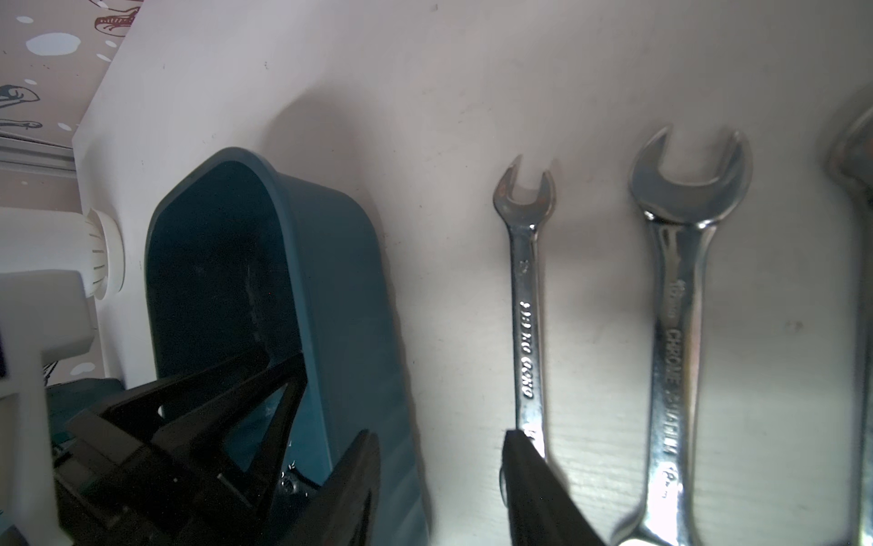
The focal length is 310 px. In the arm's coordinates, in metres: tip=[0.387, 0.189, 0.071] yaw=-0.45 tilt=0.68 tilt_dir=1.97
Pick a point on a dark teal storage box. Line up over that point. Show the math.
Dark teal storage box: pixel (307, 283)
Going straight down, the gripper lands at: (501, 381)
Error right in the image ≈ -0.062 m
Error up in the image ≈ 0.044 m
Image right, in the arm's axes = (cos(yaw), sin(yaw)) = (cos(-0.45), sin(-0.45)) = (0.900, -0.435)
Image up, in the arm's axes = (-sin(yaw), cos(yaw)) = (0.435, 0.900)
Move = error right × image right + error up × image up = -0.062 × (0.900, -0.435) + 0.044 × (0.435, 0.900) = (-0.037, 0.067) m
New position = tip + move = (0.387, 0.189) + (-0.037, 0.067) = (0.350, 0.256) m
Length of the move = √((-0.037)² + 0.067²) = 0.077 m
Lined up already (within 0.02 m)? 0.077 ≥ 0.02, so no
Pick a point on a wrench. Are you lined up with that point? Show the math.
Wrench: pixel (683, 211)
Going straight down, the gripper lands at: (501, 381)
Error right in the image ≈ 0.065 m
Error up in the image ≈ 0.070 m
Image right, in the arm's axes = (cos(yaw), sin(yaw)) = (cos(-0.45), sin(-0.45)) = (0.900, -0.435)
Image up, in the arm's axes = (-sin(yaw), cos(yaw)) = (0.435, 0.900)
Move = error right × image right + error up × image up = 0.065 × (0.900, -0.435) + 0.070 × (0.435, 0.900) = (0.089, 0.035) m
New position = tip + move = (0.387, 0.189) + (0.089, 0.035) = (0.476, 0.224) m
Length of the move = √(0.089² + 0.035²) = 0.096 m
Lined up (within 0.02 m)? 0.096 ≥ 0.02, so no
